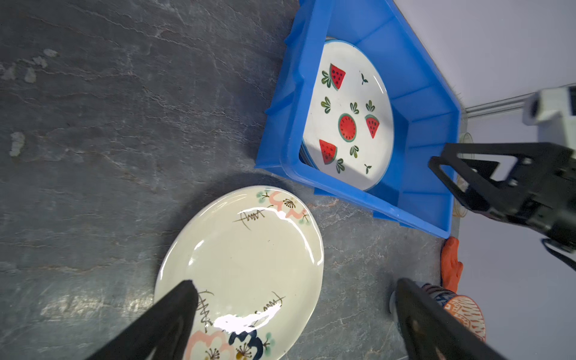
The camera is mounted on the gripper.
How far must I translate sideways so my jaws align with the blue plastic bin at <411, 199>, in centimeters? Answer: 24.7 cm to the right or so.
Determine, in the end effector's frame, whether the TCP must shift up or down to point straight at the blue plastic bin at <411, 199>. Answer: Go down.
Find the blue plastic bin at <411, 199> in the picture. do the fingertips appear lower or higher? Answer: The fingertips are lower in the picture.
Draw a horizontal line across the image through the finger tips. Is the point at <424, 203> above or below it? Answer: The point at <424, 203> appears above the finger tips in the image.
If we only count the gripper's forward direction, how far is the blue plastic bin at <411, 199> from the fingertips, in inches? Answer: 11.3 in in the pointing direction.
